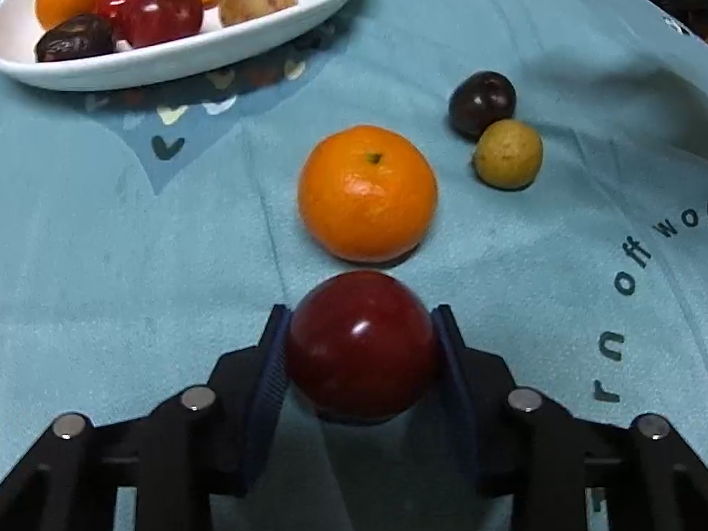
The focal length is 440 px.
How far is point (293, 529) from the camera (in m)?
0.088
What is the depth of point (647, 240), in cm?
14.7
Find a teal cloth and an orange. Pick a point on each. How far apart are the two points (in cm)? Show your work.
Teal cloth: at (1, 257), depth ≈ 13.0 cm
Orange: at (369, 192), depth ≈ 12.6 cm
Difference in the image plane ≈ 14.4 cm
Depth difference = 13.0 - 12.6 = 0.4 cm
Total distance = √(difference in the image plane² + depth difference²) = √(14.4² + 0.4²) = 14.4 cm
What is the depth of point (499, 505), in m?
0.091
